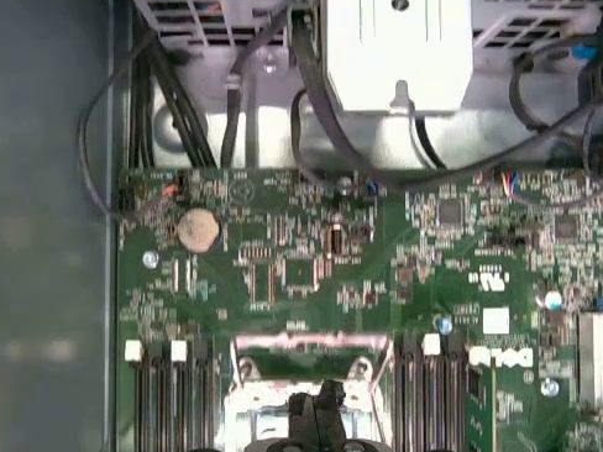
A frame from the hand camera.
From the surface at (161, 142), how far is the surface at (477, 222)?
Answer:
6.6 in
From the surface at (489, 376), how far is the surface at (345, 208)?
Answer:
3.9 in
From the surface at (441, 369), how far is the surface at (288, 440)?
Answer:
5.7 in
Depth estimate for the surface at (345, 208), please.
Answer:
9.5 in
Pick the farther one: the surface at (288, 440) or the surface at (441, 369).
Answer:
The surface at (441, 369)
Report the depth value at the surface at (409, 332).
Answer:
9.3 in
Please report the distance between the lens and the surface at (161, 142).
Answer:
10.0 in
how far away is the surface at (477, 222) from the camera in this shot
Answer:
9.7 in
